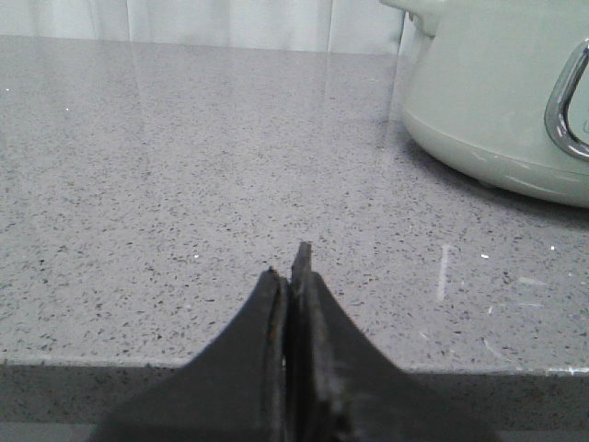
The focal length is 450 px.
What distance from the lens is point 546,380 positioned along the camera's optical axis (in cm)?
18.2

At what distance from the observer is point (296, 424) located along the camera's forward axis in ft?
0.295

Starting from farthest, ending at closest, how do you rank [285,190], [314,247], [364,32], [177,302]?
[364,32], [285,190], [314,247], [177,302]

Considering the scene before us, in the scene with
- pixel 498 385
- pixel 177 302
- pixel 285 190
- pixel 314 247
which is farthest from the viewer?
pixel 285 190

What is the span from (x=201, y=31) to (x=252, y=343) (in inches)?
29.18

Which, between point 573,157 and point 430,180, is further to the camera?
point 430,180

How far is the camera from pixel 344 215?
0.930 ft

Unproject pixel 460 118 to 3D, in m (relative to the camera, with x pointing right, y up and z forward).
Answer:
(0.110, 0.055, 0.301)

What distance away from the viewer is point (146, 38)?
74.4 centimetres

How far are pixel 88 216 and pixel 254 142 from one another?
0.516 feet

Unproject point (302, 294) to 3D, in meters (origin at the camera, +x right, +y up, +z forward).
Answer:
(0.002, -0.023, 0.110)

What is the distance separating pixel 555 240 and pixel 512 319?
0.278 feet

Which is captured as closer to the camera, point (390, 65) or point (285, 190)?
point (285, 190)

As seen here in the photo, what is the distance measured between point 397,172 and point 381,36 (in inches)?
18.75

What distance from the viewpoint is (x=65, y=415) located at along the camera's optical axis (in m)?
0.184

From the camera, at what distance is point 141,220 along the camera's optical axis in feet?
0.886

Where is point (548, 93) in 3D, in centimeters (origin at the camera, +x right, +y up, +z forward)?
(14.4, 6.1, 25.9)

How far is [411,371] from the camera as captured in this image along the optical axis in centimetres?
17.9

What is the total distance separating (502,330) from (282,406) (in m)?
0.145

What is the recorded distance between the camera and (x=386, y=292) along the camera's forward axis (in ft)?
0.722

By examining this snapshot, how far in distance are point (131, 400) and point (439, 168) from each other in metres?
0.326

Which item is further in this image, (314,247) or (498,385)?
(314,247)

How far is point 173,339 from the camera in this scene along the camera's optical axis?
18.9 centimetres
